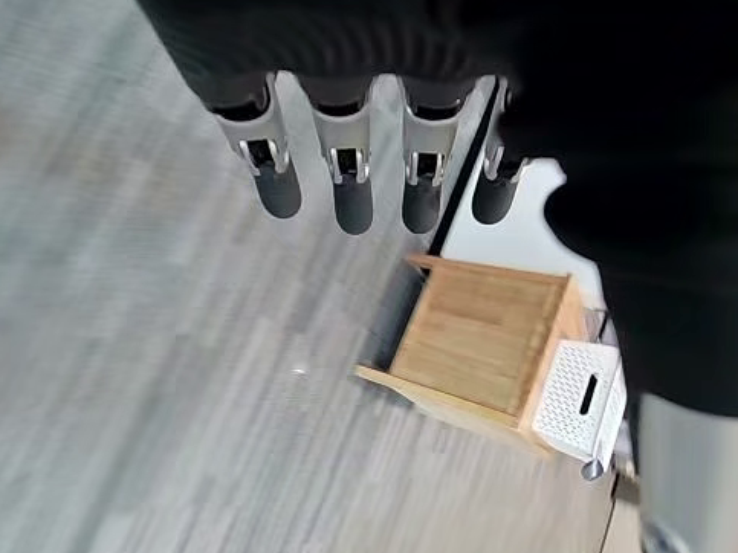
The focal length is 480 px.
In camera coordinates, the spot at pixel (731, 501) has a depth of 0.087 m.
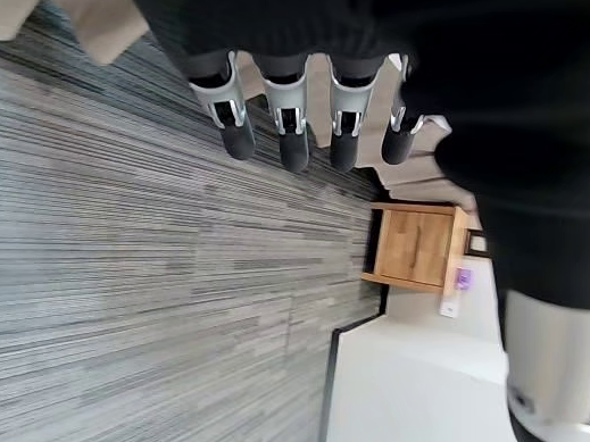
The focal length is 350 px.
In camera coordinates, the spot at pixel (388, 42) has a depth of 0.067 m.
